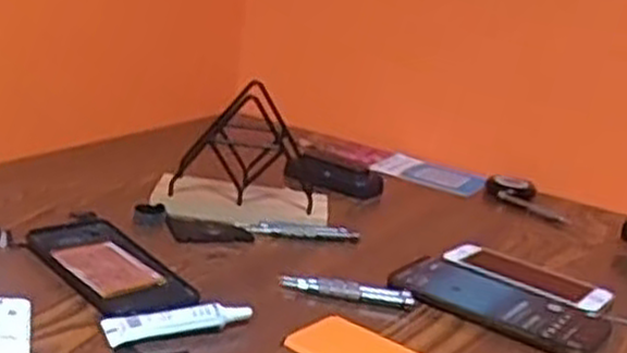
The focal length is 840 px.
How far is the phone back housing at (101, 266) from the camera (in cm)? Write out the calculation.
Edges: (27, 235), (198, 302)
Actual size across the view: about 14.6 cm
Size in the image = sqrt((198 - 27)^2 + (302 - 235)^2) = 184 px
Depth = focal length * actual size / size in the image = 840 * 14.6 / 184 = 66.7 cm
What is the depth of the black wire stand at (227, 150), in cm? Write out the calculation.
Edges: (267, 89), (168, 196)
Actual size across the view: about 14.1 cm
Size in the image = sqrt((267 - 168)^2 + (196 - 89)^2) = 146 px
Depth = focal length * actual size / size in the image = 840 * 14.1 / 146 = 81.1 cm
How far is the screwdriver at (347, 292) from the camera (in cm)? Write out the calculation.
Edges: (279, 280), (415, 302)
Actual size across the view: about 10.9 cm
Size in the image = sqrt((415 - 279)^2 + (302 - 280)^2) = 138 px
Depth = focal length * actual size / size in the image = 840 * 10.9 / 138 = 66.3 cm
